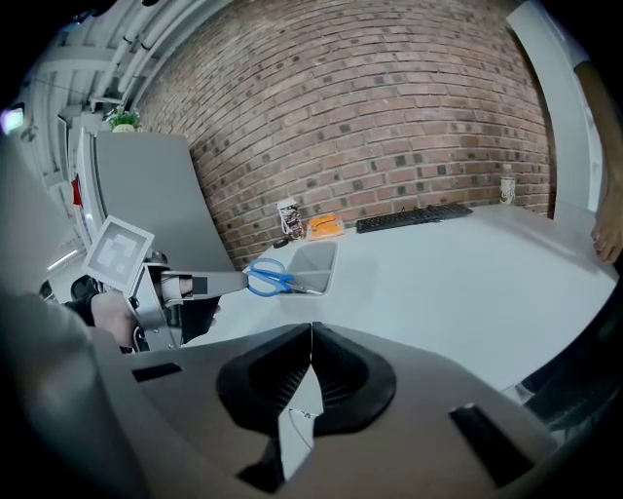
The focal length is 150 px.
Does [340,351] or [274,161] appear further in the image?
[274,161]

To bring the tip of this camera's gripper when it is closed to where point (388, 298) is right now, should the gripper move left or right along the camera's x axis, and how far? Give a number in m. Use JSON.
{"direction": "right", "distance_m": 0.134}

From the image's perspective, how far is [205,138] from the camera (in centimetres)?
58.7

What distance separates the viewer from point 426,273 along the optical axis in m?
0.237

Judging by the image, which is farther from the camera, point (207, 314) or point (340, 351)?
point (207, 314)

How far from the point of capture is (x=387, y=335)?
6.53 inches

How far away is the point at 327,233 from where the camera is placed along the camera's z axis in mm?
562

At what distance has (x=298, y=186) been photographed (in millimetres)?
613

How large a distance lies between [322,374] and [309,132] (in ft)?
2.311

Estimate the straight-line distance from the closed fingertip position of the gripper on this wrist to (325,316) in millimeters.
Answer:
115

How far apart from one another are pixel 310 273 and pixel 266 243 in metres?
0.590

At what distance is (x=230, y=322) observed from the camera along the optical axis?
27.6cm

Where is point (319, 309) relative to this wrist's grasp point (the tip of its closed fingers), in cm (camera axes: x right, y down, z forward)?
(1.8, 3.2, 9.5)

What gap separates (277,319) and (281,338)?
195mm

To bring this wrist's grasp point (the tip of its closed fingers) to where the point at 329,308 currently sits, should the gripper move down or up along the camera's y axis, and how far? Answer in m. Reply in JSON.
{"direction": "down", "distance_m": 0.030}

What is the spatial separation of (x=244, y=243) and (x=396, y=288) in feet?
2.622

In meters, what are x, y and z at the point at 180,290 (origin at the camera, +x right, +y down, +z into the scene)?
(-0.151, 0.047, 0.133)

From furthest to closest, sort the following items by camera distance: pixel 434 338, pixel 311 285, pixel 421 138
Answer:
pixel 421 138, pixel 311 285, pixel 434 338

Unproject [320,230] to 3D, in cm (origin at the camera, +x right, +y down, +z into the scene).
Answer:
(3.4, -7.7, 57.4)

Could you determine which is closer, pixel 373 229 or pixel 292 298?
pixel 292 298

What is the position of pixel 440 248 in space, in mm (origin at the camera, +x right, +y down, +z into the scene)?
(307, -5, 287)

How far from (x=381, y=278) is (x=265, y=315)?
0.792 feet

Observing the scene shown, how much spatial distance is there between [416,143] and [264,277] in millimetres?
691

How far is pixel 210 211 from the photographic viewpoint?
77.5 centimetres

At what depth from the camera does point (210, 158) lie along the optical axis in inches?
24.87

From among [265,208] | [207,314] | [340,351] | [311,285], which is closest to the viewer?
[340,351]

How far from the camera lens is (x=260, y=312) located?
0.284 meters
